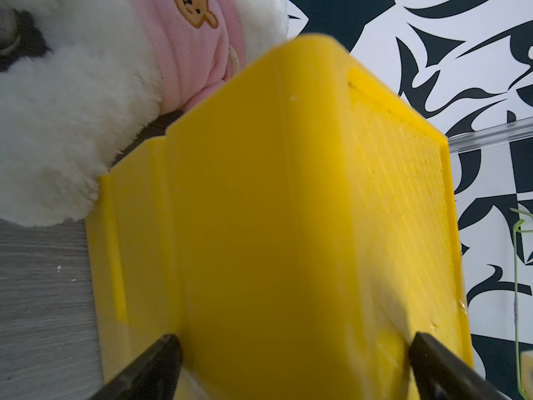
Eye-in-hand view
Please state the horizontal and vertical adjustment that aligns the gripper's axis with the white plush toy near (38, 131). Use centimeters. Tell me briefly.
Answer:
Go 13.3 centimeters to the left and 6.5 centimeters up.
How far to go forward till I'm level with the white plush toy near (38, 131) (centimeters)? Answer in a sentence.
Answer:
The fingertips would draw level with the white plush toy near (38, 131) after a forward move of 7.0 centimeters.
